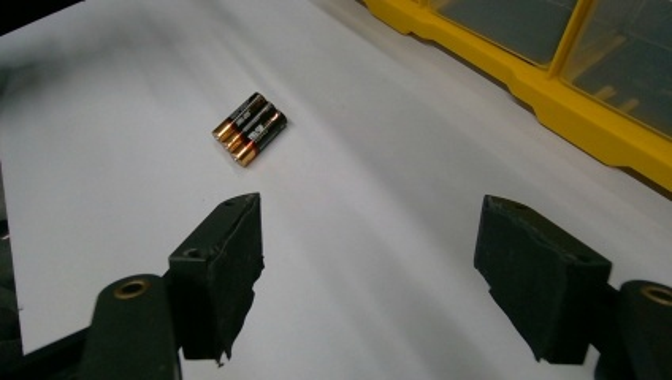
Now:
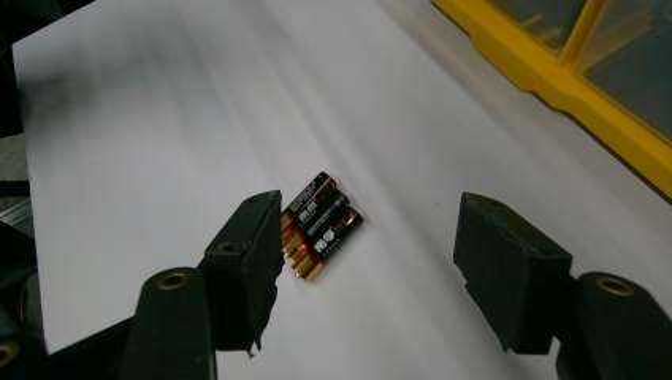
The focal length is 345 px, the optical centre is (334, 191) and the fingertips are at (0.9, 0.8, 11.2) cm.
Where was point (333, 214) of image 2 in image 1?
[262, 116]
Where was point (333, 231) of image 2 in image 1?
[262, 125]
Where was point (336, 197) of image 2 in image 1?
[264, 105]
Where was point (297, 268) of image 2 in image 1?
[235, 155]
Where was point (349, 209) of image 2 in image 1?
[274, 111]
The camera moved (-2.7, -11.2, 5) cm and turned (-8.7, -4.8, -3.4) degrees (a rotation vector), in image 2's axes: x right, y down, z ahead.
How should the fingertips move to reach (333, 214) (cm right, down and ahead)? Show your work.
In image 1: (262, 116)
Lens distortion: small
Corrected for the turn = (262, 116) rotated by (8.7, 4.8, 3.4) degrees = (295, 57)
Parallax in y = 57 - 214 = -157 px
Pixels from centre = 57 - 191 = -134 px
Depth = (focal length * move down - pixels from centre * move ahead) / parallax = (345 * (-11.2) - (-134) * 5) / (-157) = (-3864 - (-670)) / (-157) = -3194 / (-157) = 20.3 cm
Right of the camera = (x - centre x) * depth / focal length = (333 - 334) * 20.3 / 345 = -0.1 cm
Down from the camera = (y - centre y) * depth / focal length = (214 - 191) * 20.3 / 345 = 1.4 cm
Offset = (right, down, depth) - fingertips = (-0.1, 1.4, 20.3) - (0.9, 0.8, 11.2) = (-1.0, 0.6, 9.1) cm
Would the fingertips close on that exact spot? no
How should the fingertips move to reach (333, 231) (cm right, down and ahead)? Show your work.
In image 1: (262, 125)
Lens distortion: small
Corrected for the turn = (262, 125) rotated by (8.7, 4.8, 3.4) degrees = (295, 66)
Parallax in y = 66 - 231 = -165 px
Pixels from centre = 66 - 191 = -125 px
Depth = (focal length * move down - pixels from centre * move ahead) / parallax = (345 * (-11.2) - (-125) * 5) / (-165) = (-3864 - (-625)) / (-165) = -3239 / (-165) = 19.6 cm
Right of the camera = (x - centre x) * depth / focal length = (333 - 334) * 19.6 / 345 = -0.1 cm
Down from the camera = (y - centre y) * depth / focal length = (231 - 191) * 19.6 / 345 = 2.3 cm
Offset = (right, down, depth) - fingertips = (-0.1, 2.3, 19.6) - (0.9, 0.8, 11.2) = (-1.0, 1.5, 8.4) cm
Would the fingertips close on that exact spot? no
